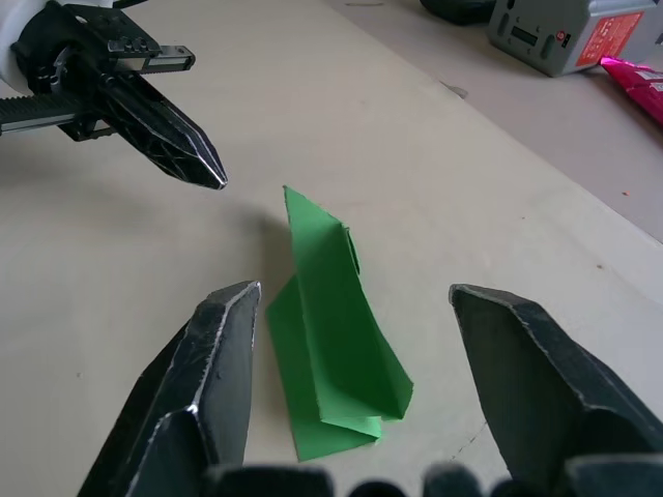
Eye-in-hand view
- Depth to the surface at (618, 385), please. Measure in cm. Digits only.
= 6.1
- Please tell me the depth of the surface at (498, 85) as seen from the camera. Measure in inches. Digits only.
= 15.2
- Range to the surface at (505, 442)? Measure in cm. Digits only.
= 7.8
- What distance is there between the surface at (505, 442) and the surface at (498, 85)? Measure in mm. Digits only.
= 385
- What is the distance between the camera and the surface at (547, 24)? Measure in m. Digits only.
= 0.387
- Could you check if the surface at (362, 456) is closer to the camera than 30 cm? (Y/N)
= Y
